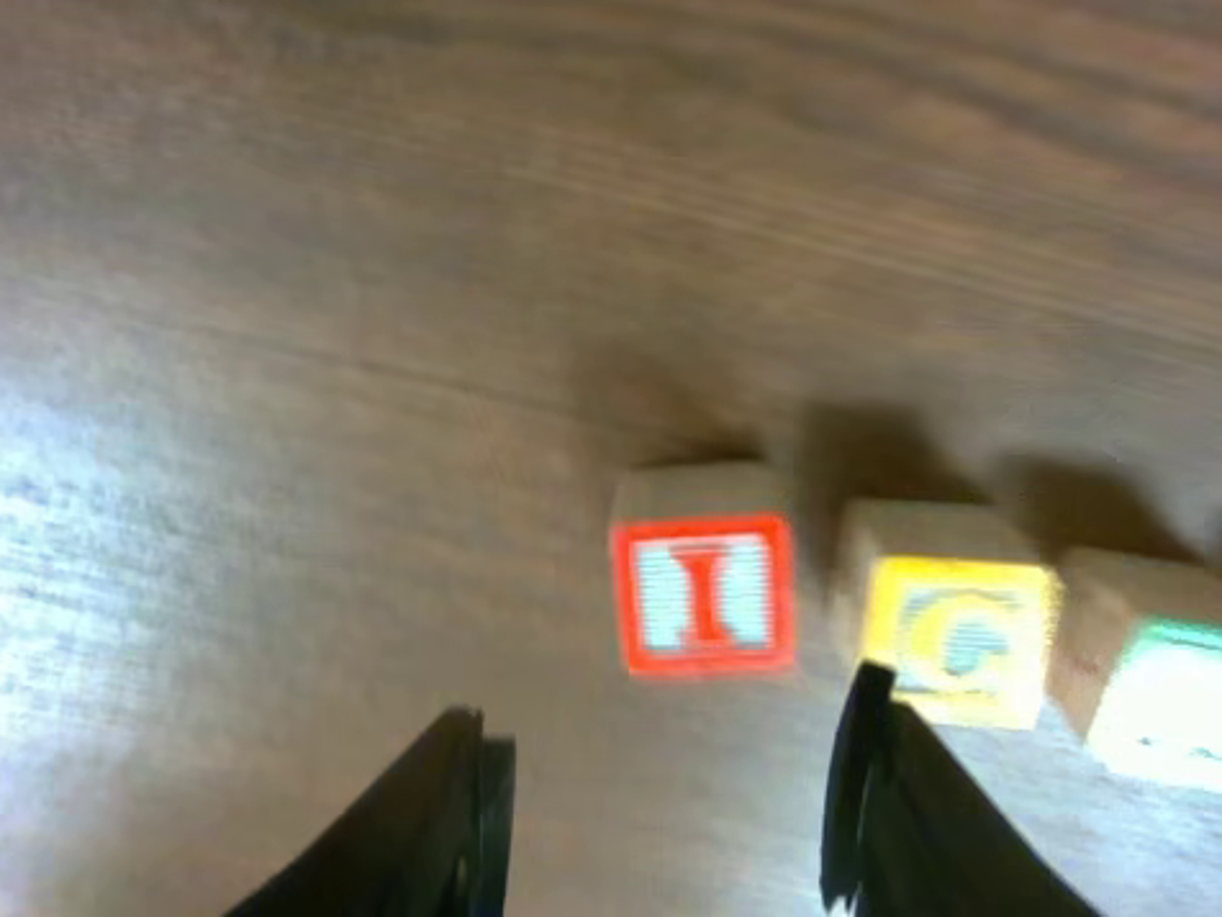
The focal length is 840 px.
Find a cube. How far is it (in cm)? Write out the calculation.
Pixel: (699, 515)
Opposite edges: (696, 467), (710, 672)
Apparent span = √((710 − 696)² + (672 − 467)²) = 205 px
Physical span ≈ 3.9 cm
Distance = focal length × physical span / apparent span = 840 × 3.9 / 205 = 16.0 cm
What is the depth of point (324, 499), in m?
0.18
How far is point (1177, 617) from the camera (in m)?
0.14
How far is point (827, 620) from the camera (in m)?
0.18
